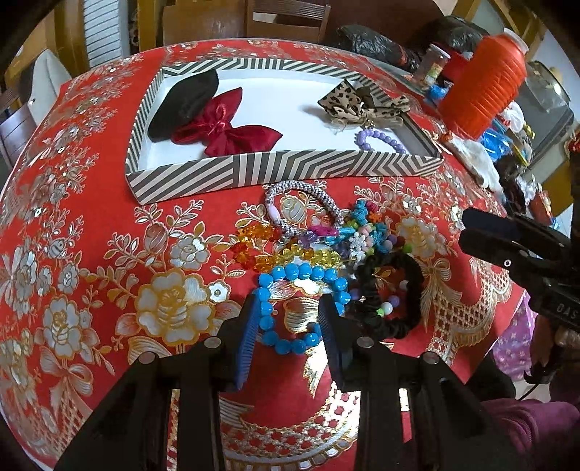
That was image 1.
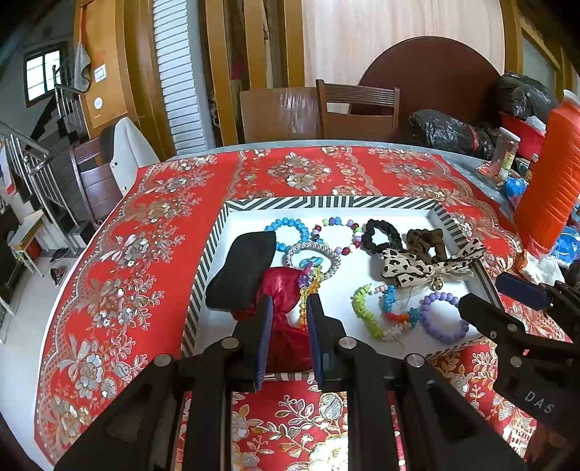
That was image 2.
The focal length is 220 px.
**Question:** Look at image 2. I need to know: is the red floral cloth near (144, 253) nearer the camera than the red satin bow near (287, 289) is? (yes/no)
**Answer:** No.

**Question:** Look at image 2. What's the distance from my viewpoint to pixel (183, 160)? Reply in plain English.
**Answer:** Roughly 50.5 cm from the viewpoint.

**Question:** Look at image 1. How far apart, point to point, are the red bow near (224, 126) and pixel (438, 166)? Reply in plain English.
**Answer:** The distance is about 25.1 cm.

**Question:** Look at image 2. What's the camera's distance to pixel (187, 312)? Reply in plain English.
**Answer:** 17.9 cm or so.

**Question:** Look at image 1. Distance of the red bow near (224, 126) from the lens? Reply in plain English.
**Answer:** The red bow near (224, 126) sits about 17.2 cm away.

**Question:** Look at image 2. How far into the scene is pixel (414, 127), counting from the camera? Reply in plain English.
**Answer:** Estimated at 71.7 cm.

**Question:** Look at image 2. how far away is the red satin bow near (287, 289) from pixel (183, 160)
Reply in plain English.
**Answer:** About 48.2 cm, straight-line.

